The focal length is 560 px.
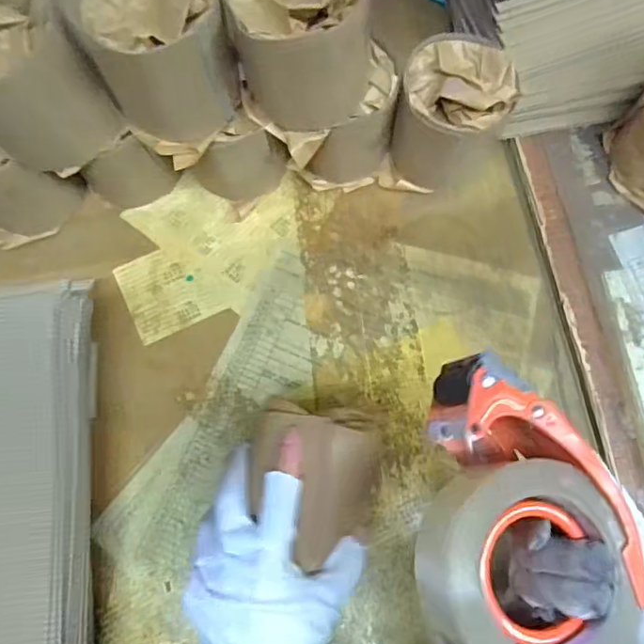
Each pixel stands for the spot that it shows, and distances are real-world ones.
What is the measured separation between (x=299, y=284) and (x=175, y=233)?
12.9 centimetres

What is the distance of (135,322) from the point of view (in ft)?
1.687

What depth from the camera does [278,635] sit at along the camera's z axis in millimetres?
335

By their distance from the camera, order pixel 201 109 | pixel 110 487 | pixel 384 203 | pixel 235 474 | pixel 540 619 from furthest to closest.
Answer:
pixel 384 203
pixel 110 487
pixel 201 109
pixel 235 474
pixel 540 619

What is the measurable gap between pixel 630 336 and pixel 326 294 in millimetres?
281

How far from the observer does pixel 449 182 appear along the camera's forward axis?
1.768ft

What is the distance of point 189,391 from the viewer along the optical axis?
0.506m

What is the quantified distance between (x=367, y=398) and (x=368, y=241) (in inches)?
5.85

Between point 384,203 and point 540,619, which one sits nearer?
point 540,619

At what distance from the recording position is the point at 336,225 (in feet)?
1.745

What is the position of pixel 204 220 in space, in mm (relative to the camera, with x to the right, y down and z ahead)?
(-110, -96, 537)

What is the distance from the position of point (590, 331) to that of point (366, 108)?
281 millimetres

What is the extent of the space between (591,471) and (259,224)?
1.174ft

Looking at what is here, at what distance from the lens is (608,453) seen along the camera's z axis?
0.470 metres

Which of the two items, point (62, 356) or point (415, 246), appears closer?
point (62, 356)

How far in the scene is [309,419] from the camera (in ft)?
1.275

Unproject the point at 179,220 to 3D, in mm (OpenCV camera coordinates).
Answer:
(-134, -96, 540)

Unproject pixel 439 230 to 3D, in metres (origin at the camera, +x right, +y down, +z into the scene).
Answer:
(0.113, -0.088, 0.533)

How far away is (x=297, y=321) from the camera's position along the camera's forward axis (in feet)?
1.645

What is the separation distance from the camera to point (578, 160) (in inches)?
21.67

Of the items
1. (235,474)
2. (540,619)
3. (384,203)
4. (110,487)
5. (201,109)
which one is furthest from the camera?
(384,203)

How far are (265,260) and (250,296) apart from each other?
0.036 m

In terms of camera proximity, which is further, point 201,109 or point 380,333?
point 380,333
